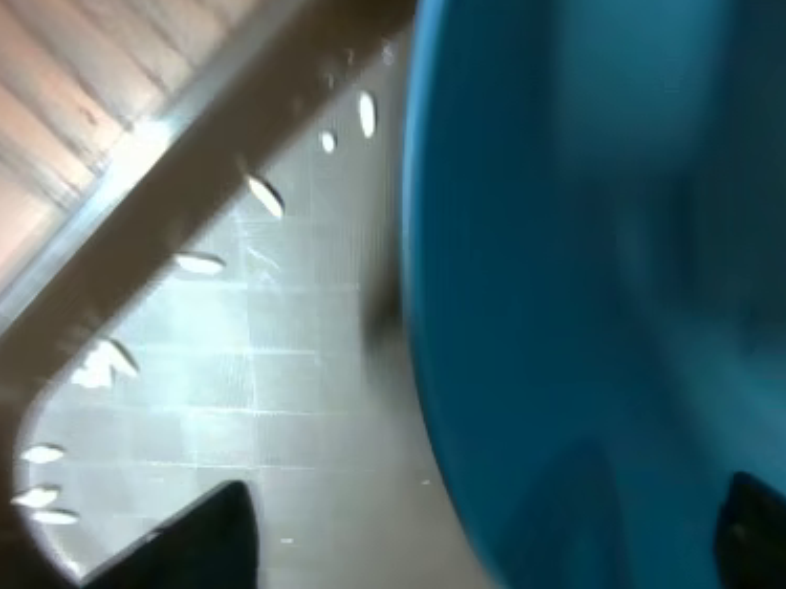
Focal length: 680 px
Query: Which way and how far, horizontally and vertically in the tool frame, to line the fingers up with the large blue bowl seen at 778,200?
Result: Right by 5.0 cm / up by 3.8 cm
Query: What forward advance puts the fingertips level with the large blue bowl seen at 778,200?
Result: 3.7 cm
